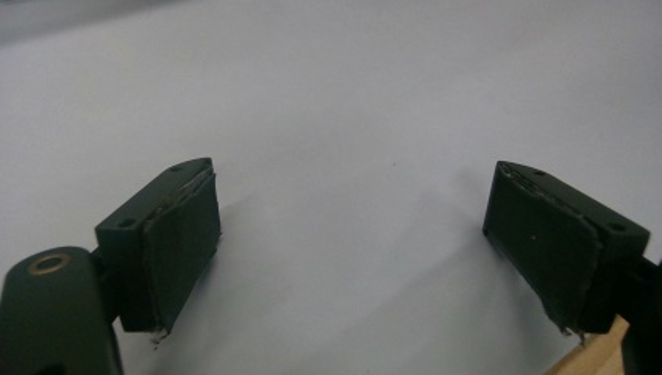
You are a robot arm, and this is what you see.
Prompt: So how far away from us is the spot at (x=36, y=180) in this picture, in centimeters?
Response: 11.1 cm.

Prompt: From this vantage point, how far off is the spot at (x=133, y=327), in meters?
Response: 0.062 m.

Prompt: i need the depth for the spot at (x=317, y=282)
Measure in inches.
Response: 3.7 in.

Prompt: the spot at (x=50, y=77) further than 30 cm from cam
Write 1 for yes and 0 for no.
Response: 0

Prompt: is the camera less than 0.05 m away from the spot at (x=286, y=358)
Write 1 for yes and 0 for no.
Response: 0

